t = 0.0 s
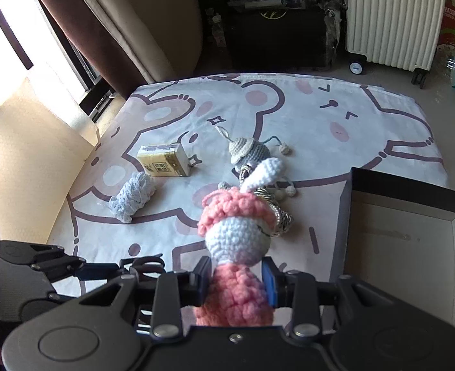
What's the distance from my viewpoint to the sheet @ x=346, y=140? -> The camera sees the sheet @ x=346, y=140 at a depth of 351 mm.
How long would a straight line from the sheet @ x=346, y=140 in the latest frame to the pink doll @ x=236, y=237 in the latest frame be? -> From the sheet @ x=346, y=140 in the latest frame to the pink doll @ x=236, y=237 in the latest frame it is 308 mm.
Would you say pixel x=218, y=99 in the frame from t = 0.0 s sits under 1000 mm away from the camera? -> yes
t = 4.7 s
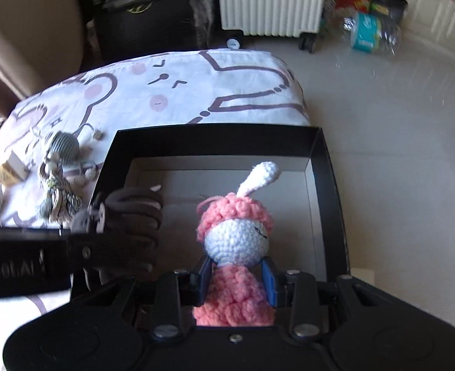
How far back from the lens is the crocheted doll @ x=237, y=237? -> The camera is separated from the crocheted doll @ x=237, y=237 by 129 mm.
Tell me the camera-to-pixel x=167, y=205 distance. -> Pixel x=167, y=205 appears at a camera distance of 242 mm.
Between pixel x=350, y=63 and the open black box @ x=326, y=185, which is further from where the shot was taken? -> Measured from the camera, the farther of the open black box @ x=326, y=185 and pixel x=350, y=63 is pixel x=350, y=63.
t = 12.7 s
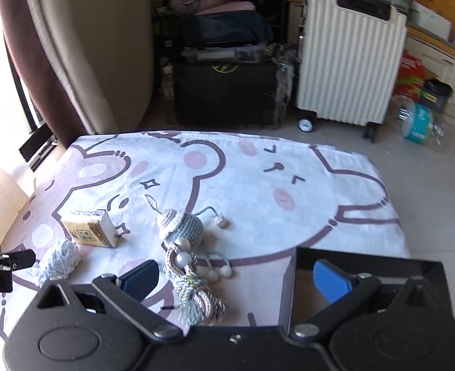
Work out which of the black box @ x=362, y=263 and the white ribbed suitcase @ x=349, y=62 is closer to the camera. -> Between the black box @ x=362, y=263 and the white ribbed suitcase @ x=349, y=62, the lens is nearest to the black box.
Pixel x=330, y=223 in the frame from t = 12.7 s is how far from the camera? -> Looking through the camera, pixel x=330, y=223 in the frame from t = 12.7 s is about 323 mm away.
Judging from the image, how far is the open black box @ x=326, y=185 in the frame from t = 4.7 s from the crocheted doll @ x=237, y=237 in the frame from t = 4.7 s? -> The real-world distance between the open black box @ x=326, y=185 in the frame from t = 4.7 s and the crocheted doll @ x=237, y=237 in the frame from t = 4.7 s is approximately 99 mm.
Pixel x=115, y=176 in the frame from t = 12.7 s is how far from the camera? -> The range from the camera to pixel x=115, y=176 in the frame from t = 12.7 s is 412 mm.
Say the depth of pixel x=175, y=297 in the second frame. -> From the lens, pixel x=175, y=297 in the second frame is about 70 mm away.
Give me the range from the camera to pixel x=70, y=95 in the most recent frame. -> The range from the camera to pixel x=70, y=95 in the most recent frame is 426 mm.
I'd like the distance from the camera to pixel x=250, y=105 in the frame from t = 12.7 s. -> The depth of pixel x=250, y=105 in the frame from t = 12.7 s is 757 mm.
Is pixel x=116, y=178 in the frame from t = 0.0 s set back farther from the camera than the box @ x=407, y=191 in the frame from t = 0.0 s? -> yes
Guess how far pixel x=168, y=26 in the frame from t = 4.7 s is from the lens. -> Relative to the camera, pixel x=168, y=26 in the frame from t = 4.7 s sits at a depth of 630 mm.
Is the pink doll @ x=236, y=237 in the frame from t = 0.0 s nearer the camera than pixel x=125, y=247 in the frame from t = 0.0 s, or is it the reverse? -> In the depth comparison of the pink doll @ x=236, y=237 in the frame from t = 0.0 s and pixel x=125, y=247 in the frame from t = 0.0 s, the closer one is the pink doll @ x=236, y=237 in the frame from t = 0.0 s.
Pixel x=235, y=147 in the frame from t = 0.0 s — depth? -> The camera is separated from pixel x=235, y=147 in the frame from t = 0.0 s by 320 mm.
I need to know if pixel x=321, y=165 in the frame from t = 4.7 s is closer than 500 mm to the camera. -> yes
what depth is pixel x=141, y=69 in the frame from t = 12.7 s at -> Relative to the camera, pixel x=141, y=69 in the frame from t = 12.7 s sits at a depth of 727 mm.
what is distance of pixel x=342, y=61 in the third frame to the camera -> The z-distance from the camera to pixel x=342, y=61 in the third frame is 639 mm.
